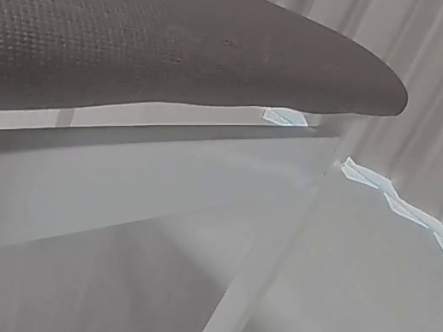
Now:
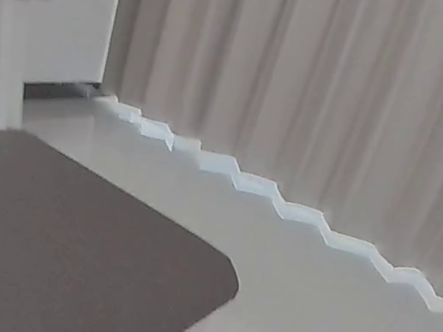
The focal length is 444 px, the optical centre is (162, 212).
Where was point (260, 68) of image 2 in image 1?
[345, 22]
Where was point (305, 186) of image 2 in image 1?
[376, 150]
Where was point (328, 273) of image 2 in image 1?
[393, 238]
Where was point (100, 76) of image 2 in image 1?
hidden
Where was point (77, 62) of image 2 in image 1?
out of view
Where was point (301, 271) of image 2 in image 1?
[366, 229]
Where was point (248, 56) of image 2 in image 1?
[333, 8]
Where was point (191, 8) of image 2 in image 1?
out of view
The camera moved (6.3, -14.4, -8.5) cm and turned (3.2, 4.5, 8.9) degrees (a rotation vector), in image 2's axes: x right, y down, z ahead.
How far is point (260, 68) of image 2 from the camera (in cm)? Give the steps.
Match in image 1: (345, 22)
Lens distortion: too large to triangulate
Estimated depth ~ 170.4 cm
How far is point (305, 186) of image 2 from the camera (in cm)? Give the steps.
Match in image 1: (376, 150)
Lens distortion: too large to triangulate
Estimated depth ~ 161.9 cm
